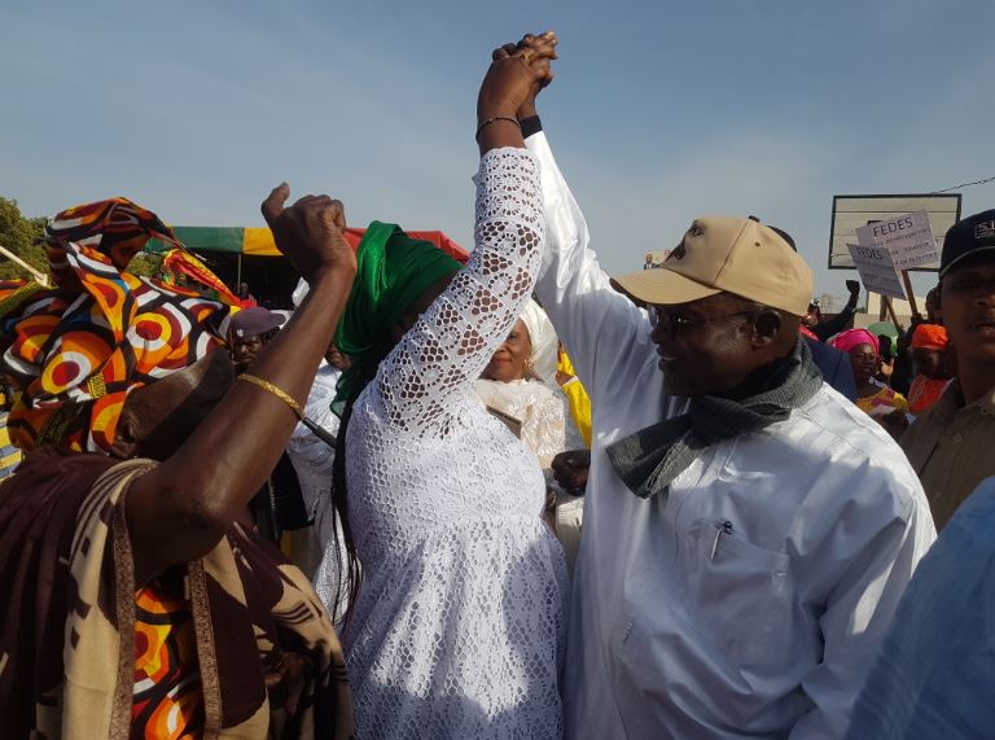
<question>How far does pixel [450, 349] lie from the point of view of this shot? Answer in metres.</question>
<answer>1.24 meters</answer>
<question>Is the gold bracelet at [275, 393] further back in the scene than the green head wrap at [382, 300]?</question>
<answer>Nope</answer>
<question>How far does the camera sit from the woman in background with white scarf at [537, 407]? Answer in metres.</question>
<answer>2.72 meters</answer>
<question>Which is closer: pixel [903, 489], the grey checked scarf at [710, 427]?</question>
<answer>Pixel [903, 489]</answer>
<question>What's the z-distance of pixel [661, 441] from the camera? Answer in metres.</question>
<answer>1.43 meters</answer>
<question>Depth reading at pixel [47, 592]? Answer in metres.</question>
<answer>1.02 meters</answer>
